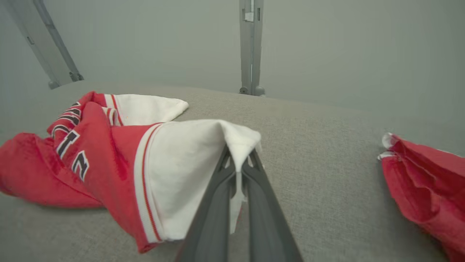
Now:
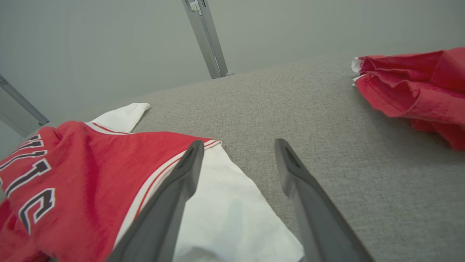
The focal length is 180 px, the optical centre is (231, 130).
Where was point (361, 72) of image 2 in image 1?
[389, 149]
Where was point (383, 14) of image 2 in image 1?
[428, 81]
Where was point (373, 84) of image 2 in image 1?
[397, 169]
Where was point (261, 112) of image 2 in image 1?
[283, 153]
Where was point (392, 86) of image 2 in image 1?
[415, 184]
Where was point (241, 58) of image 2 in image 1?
[275, 76]
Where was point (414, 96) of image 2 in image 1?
[432, 210]
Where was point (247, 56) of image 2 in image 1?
[282, 77]
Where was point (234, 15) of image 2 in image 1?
[283, 36]
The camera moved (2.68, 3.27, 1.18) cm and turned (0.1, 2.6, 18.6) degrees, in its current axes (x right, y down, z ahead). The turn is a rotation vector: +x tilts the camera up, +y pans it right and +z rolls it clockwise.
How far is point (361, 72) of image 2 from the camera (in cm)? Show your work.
In image 1: (389, 149)
Lens distortion: small
Without the rotation = (389, 149) rotated by (-0.1, -2.6, -18.6) degrees = (373, 100)
Shift in y = 100 - 72 = 28 px
Pixels from centre = 100 - 130 = -30 px
Depth = (focal length · move down - pixels from centre · move ahead) / shift = (180 · 3.27 - (-30) · 1.18) / 28 = (588.6 - (-35.4)) / 28 = 624 / 28 = 22.3 cm
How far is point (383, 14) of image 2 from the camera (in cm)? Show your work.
In image 1: (428, 81)
Lens distortion: too large to triangulate
Estimated depth ≈ 51.9 cm
